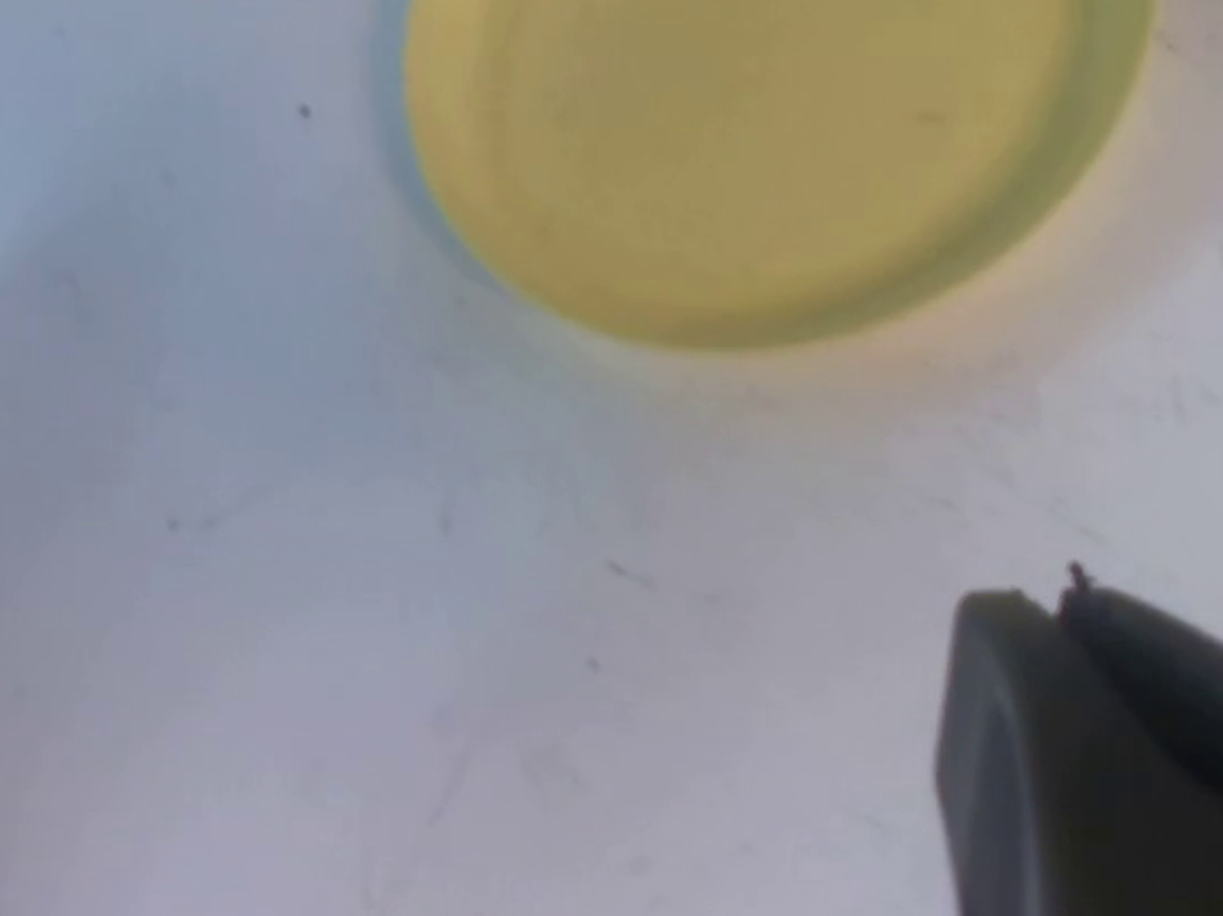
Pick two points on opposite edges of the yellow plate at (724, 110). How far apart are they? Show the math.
True size ≈ 18.2 cm
Edges: (411, 111), (1118, 111)
Size in pixels = 1118 − 411 = 707 px
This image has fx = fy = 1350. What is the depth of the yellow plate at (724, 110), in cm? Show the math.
Distance from the camera = focal length × true size ÷ size in pixels = 1350 × 18.2 ÷ 707 = 34.8 cm
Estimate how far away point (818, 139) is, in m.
0.354
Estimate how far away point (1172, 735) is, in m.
0.088
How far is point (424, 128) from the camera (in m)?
0.373
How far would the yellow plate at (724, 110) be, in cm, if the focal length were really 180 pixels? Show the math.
Distance from the camera = focal length × true size ÷ size in pixels = 180 × 18.2 ÷ 707 = 4.6 cm
